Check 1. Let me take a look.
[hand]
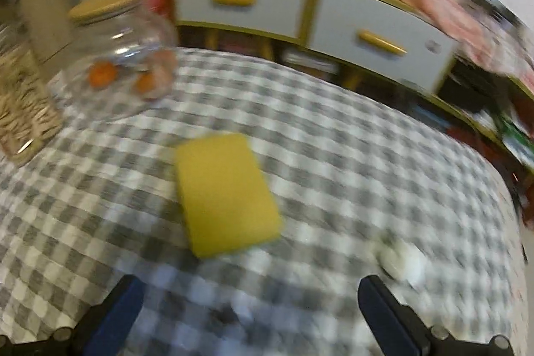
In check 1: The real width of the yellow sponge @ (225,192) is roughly sixty millimetres.
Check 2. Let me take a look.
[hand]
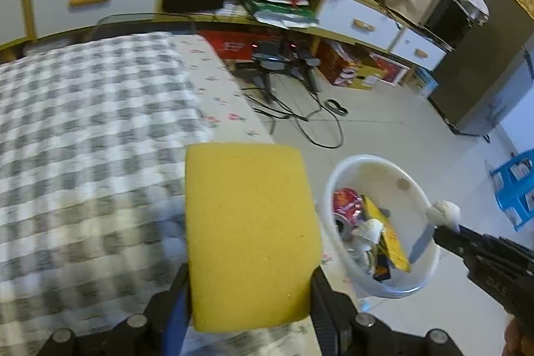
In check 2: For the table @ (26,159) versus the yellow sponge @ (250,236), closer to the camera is the yellow sponge.
